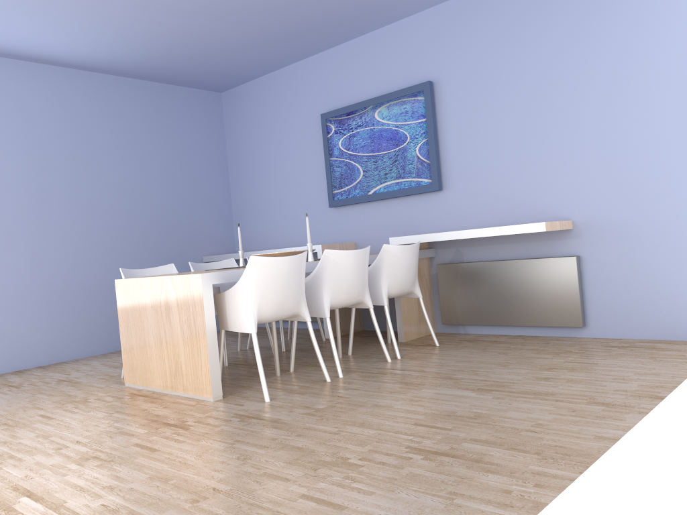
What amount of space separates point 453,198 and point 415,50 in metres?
1.31

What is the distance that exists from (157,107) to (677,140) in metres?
4.81

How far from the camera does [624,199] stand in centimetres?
400

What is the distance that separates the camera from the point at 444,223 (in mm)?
4956

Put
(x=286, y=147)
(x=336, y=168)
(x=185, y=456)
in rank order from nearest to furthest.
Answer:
1. (x=185, y=456)
2. (x=336, y=168)
3. (x=286, y=147)

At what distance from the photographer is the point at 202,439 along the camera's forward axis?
103 inches

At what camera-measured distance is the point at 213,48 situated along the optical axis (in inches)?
212

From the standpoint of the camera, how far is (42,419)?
129 inches

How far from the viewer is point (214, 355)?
334cm

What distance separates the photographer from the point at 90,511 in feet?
6.41

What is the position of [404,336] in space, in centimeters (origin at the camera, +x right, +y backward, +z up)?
(49, -475, -63)

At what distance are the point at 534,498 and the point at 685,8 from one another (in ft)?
11.0

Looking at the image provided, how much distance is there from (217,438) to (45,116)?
404 centimetres

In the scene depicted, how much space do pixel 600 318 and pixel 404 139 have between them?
2.12 metres

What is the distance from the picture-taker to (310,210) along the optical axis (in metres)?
6.00

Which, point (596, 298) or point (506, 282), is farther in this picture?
point (506, 282)

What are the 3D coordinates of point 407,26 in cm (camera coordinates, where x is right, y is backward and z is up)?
(55, -506, 197)

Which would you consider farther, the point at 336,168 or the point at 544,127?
the point at 336,168

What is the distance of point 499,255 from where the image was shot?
4640 millimetres

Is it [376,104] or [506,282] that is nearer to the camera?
[506,282]

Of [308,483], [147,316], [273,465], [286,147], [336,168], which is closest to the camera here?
[308,483]

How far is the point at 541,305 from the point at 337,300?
1595 mm

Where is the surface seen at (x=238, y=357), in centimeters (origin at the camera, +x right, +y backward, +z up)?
(-84, -475, -80)
